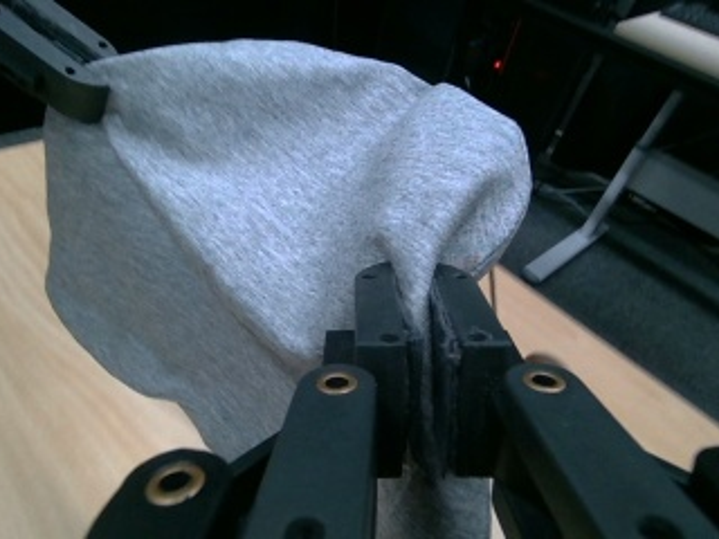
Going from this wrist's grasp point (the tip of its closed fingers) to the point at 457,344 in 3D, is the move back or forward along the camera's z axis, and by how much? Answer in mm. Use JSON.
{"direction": "back", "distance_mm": 32}

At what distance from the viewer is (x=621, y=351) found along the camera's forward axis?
1386 millimetres

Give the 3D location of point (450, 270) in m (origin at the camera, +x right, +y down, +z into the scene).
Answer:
(0.022, 0.000, 0.116)

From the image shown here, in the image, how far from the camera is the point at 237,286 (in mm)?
156

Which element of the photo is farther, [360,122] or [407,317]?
[360,122]

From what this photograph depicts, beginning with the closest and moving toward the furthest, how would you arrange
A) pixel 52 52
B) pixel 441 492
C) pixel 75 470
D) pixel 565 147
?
pixel 441 492 → pixel 52 52 → pixel 75 470 → pixel 565 147

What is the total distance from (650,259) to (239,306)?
1909 millimetres

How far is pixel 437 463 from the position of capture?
90 millimetres

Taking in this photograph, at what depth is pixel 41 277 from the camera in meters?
0.414

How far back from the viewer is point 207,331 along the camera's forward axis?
7.34 inches

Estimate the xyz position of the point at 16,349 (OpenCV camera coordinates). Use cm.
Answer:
(-25.4, 5.9, 36.4)

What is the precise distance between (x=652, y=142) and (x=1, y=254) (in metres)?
1.581

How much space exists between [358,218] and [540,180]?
196.2 centimetres

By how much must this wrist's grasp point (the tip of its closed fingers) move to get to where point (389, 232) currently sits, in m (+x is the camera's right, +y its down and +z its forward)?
(-0.003, -0.015, 0.005)

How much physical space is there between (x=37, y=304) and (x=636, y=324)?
1556mm

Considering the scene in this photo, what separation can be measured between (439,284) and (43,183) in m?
0.522

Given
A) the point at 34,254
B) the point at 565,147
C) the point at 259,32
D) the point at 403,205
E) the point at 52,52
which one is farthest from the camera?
the point at 565,147

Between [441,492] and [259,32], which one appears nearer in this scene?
[441,492]

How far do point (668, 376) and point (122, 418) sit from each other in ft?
4.778

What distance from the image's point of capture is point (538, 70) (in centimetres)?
186.5

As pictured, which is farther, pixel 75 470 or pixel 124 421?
pixel 124 421

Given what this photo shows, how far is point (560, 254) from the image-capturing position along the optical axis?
5.265 ft

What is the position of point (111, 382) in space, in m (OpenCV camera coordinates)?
(-0.181, 0.083, 0.359)

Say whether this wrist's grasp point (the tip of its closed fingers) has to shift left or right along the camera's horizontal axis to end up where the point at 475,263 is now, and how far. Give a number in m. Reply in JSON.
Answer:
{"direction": "right", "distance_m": 0.022}

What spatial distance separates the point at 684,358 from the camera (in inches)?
55.50

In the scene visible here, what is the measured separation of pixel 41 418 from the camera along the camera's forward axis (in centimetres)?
33.1

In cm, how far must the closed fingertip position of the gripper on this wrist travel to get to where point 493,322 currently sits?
3.1
